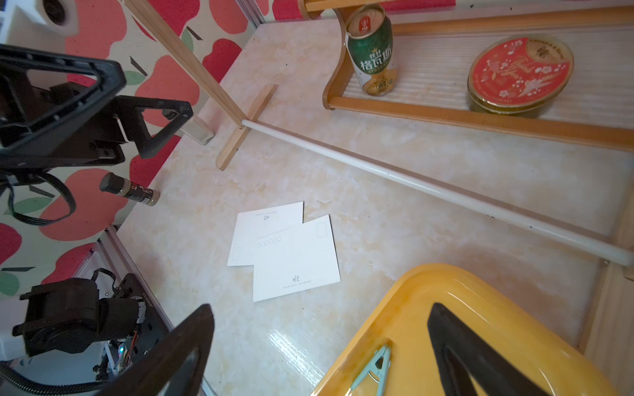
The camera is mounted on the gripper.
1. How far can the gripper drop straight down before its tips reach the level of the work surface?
~21.2 cm
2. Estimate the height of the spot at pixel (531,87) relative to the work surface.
~4.2 cm
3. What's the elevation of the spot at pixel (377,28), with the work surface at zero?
~12.1 cm
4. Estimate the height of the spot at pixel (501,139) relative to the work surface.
~0.0 cm
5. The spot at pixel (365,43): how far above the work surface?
~11.3 cm
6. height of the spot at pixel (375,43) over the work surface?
~10.8 cm
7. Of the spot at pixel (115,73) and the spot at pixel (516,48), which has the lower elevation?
the spot at pixel (516,48)
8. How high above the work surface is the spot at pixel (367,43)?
~11.2 cm
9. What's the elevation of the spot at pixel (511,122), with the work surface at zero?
~2.6 cm
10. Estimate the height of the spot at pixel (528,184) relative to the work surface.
~0.0 cm
